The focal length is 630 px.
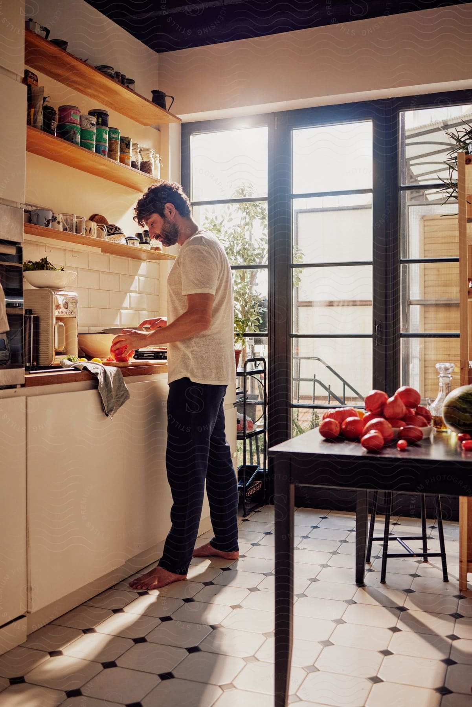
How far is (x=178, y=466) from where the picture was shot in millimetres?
2588

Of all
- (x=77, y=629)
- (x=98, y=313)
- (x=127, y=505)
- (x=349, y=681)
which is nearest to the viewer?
(x=349, y=681)

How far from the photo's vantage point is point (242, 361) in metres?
3.82

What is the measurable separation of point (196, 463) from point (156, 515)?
38cm

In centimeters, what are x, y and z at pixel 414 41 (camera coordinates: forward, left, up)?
(340, -96, 167)

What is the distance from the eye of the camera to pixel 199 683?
182cm

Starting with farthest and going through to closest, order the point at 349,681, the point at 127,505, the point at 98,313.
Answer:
the point at 98,313 > the point at 127,505 > the point at 349,681

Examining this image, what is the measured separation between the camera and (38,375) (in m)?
2.12

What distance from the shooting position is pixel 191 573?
2.71m

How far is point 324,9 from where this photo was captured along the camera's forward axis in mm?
3525

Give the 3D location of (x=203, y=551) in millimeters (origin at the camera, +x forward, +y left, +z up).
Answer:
(2924, 150, -912)

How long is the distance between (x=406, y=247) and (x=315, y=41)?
1270 millimetres

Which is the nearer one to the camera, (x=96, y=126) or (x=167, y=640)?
(x=167, y=640)

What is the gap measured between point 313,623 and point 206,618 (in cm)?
38

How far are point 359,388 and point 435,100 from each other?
1659 mm

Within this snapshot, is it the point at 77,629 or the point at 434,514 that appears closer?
the point at 77,629

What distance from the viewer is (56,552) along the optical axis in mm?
2150

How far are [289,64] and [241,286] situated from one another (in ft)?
4.28

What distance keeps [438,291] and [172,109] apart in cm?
195

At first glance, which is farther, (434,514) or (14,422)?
(434,514)

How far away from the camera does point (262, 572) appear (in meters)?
2.73

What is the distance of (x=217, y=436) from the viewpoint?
9.27 ft

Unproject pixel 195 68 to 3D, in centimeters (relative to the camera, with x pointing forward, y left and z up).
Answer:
(384, 25, 173)
